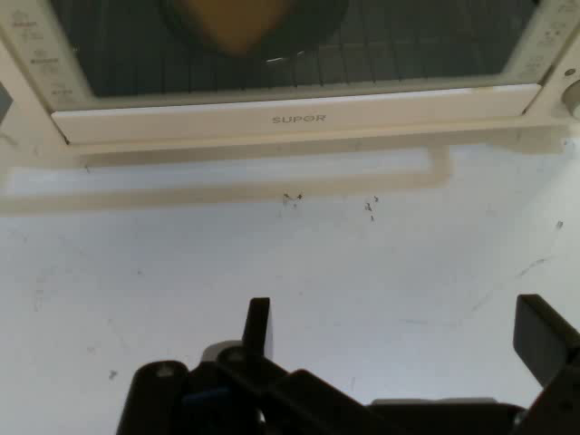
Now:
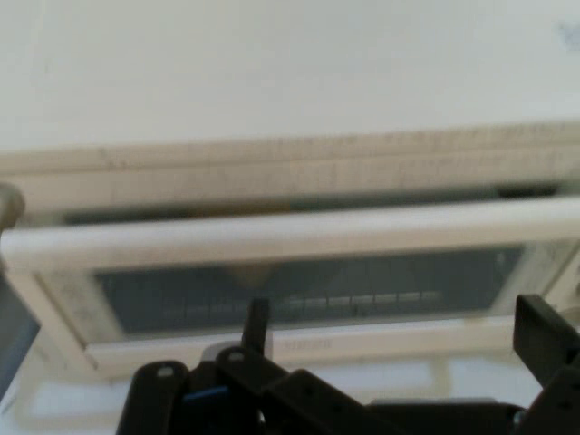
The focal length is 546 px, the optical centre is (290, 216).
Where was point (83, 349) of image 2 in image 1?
[50, 115]
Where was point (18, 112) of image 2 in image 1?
out of view
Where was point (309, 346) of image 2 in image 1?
[300, 121]
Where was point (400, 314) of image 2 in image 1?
[401, 79]
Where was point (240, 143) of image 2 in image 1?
out of view
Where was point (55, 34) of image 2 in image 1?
out of view
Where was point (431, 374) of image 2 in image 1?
[429, 163]
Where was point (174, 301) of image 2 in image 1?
[146, 50]
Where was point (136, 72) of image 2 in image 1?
out of view
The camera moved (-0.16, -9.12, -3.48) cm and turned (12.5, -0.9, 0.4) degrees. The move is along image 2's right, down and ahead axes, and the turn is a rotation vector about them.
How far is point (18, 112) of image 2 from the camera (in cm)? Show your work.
Match in image 1: out of view, so can't triangulate
Depth ≈ 33.1 cm
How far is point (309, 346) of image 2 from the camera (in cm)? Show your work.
Match in image 1: (300, 121)
Lens distortion: small
With the camera's turn undone = (300, 121) rotated by (-12.5, 0.9, -0.4) degrees = (308, 241)
Parallax in y = 241 − 346 = -105 px
Pixels from centre = 241 − 216 = 25 px
Depth = (focal length × move down − pixels from centre × move ahead) / parallax = (546 × (-9.12) − 25 × (-3.48)) / (-105) = (-4979.52 − (-87)) / (-105) = -4892.52 / (-105) = 46.6 cm
